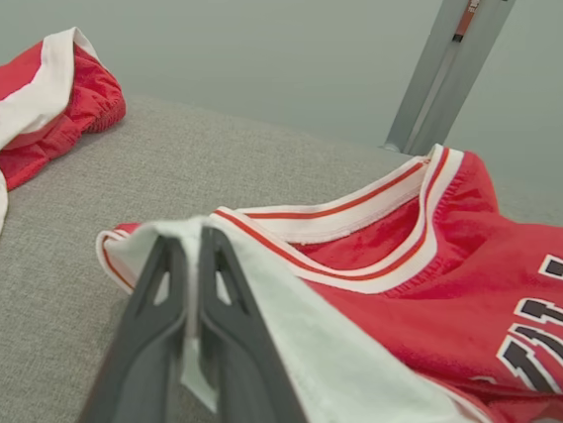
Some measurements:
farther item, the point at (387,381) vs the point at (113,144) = point at (113,144)
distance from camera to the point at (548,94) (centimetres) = 73.7
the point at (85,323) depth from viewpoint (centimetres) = 20.9
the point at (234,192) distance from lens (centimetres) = 32.3
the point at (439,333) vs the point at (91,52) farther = point at (91,52)
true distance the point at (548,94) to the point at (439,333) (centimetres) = 63.8
